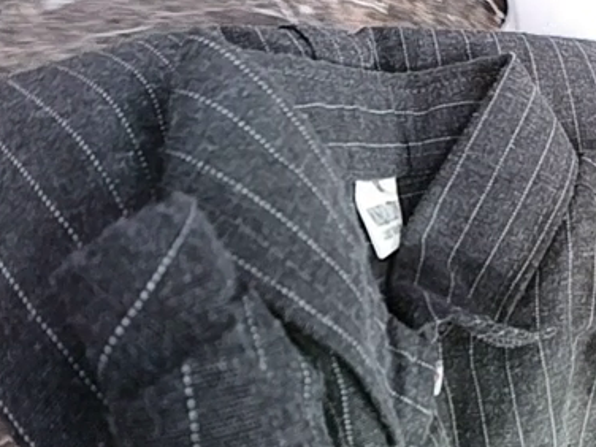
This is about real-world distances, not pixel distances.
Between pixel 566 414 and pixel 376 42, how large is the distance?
154mm

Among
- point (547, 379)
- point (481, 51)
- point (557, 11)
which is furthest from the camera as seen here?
point (557, 11)

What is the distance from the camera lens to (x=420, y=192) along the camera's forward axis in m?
0.181

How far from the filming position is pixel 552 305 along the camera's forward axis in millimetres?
160

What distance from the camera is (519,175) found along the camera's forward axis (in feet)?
0.564

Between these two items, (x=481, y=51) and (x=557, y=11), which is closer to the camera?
(x=481, y=51)

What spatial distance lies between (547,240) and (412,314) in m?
0.054

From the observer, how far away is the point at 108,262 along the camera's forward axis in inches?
3.25

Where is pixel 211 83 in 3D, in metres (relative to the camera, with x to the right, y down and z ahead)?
(-0.020, -0.033, 0.126)

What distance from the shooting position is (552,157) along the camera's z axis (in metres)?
0.173

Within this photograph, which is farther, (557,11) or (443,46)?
(557,11)

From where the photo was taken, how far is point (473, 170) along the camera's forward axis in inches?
6.79

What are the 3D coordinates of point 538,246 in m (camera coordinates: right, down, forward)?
(0.079, 0.007, 0.167)

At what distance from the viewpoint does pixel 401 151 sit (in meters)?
0.183

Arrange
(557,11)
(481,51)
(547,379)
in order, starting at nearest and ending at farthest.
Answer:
(547,379) → (481,51) → (557,11)

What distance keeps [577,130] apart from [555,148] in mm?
15

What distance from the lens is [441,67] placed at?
0.610ft

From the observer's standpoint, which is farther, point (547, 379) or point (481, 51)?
point (481, 51)

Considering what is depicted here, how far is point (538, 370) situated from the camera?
16.1 centimetres

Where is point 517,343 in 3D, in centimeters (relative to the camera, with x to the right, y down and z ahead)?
(7.0, 3.7, 16.0)

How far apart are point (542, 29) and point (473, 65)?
335 millimetres

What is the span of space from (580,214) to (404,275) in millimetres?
64

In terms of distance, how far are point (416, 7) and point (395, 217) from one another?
29.4 cm
